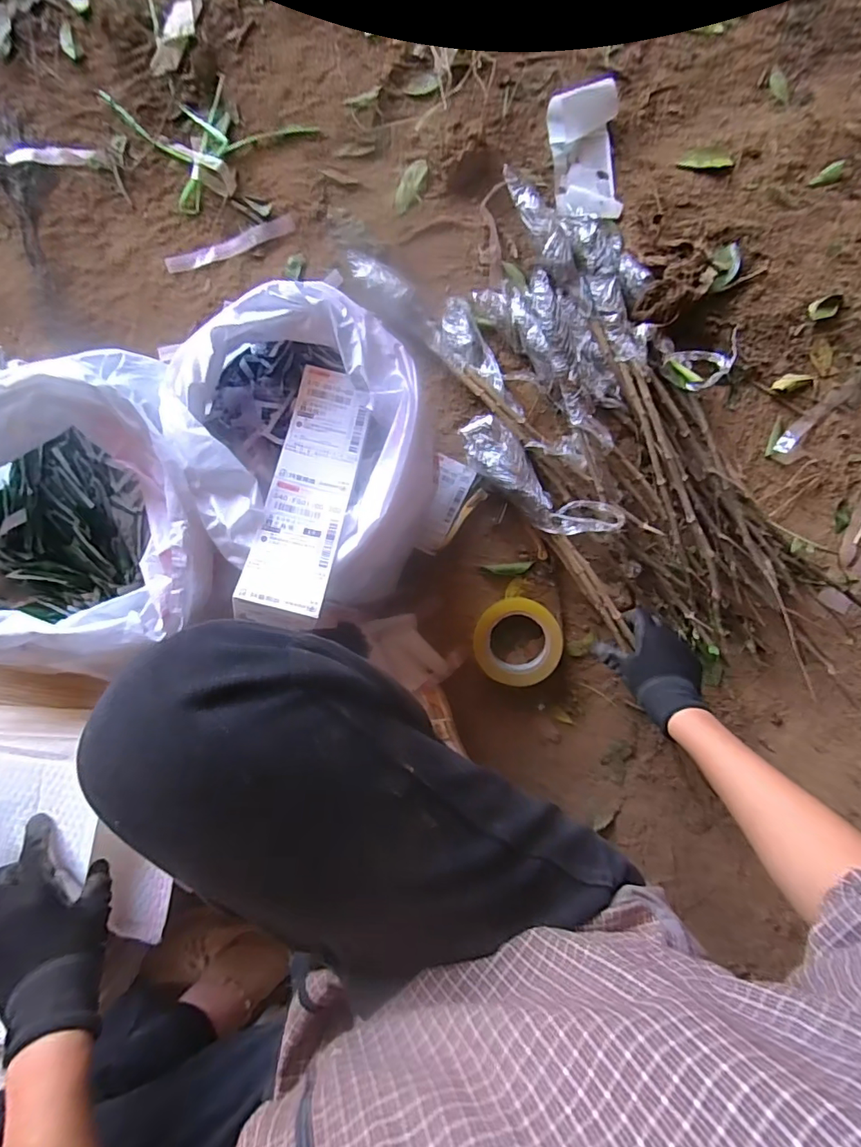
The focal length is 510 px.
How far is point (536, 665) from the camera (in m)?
0.652
